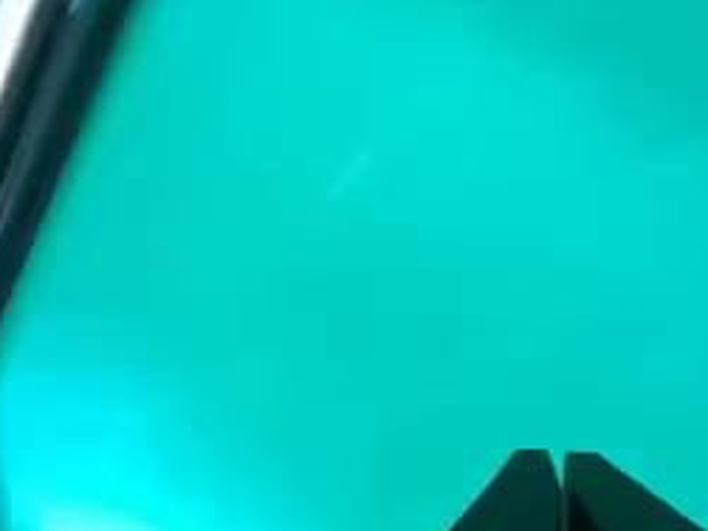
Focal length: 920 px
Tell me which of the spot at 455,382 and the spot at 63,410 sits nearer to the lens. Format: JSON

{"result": "spot at 455,382"}

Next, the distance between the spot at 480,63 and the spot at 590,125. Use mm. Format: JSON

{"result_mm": 44}

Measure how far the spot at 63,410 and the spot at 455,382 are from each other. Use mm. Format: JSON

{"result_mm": 254}

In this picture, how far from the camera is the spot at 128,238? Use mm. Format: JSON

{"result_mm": 401}

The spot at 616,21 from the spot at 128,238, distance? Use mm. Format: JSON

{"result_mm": 249}

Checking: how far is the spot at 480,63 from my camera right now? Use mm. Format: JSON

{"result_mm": 245}

